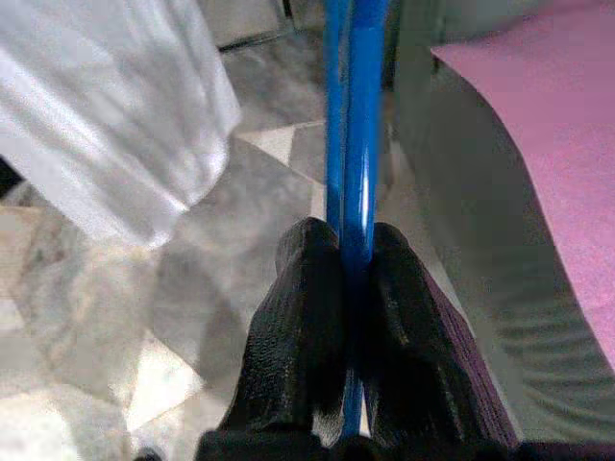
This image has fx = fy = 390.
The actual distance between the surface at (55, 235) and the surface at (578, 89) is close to 37 inches.
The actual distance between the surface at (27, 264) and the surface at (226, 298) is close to 17 inches.
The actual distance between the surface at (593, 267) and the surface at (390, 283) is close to 12 inches.
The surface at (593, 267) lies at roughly 12 inches from the camera.
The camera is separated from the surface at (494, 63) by 14 inches.
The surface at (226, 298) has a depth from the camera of 30 inches.
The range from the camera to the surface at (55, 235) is 33 inches.
